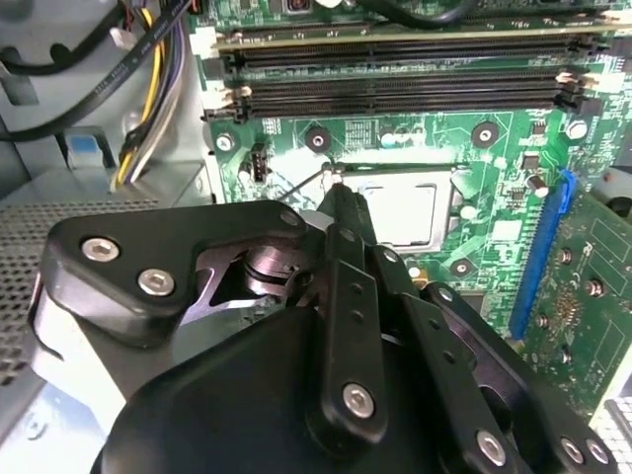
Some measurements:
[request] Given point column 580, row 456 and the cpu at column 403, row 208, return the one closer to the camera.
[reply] point column 580, row 456
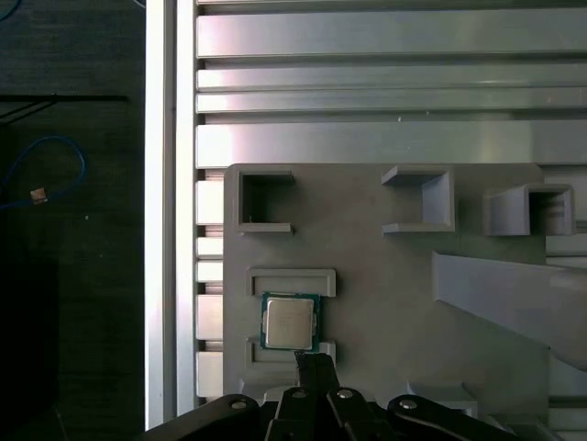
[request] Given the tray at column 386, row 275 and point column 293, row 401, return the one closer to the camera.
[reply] point column 293, row 401
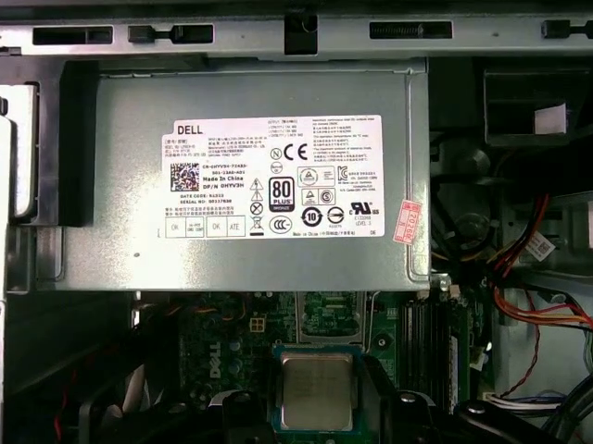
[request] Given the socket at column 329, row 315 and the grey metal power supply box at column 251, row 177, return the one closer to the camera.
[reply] the grey metal power supply box
